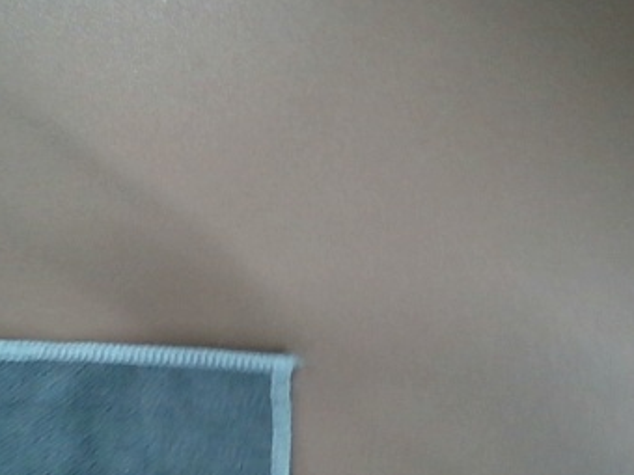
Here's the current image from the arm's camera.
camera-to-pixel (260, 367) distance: 9 inches
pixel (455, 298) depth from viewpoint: 10 inches
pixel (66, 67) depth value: 9 inches
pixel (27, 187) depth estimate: 9 inches
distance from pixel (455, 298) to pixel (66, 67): 6 inches
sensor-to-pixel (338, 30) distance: 9 inches
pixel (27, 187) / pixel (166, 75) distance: 2 inches
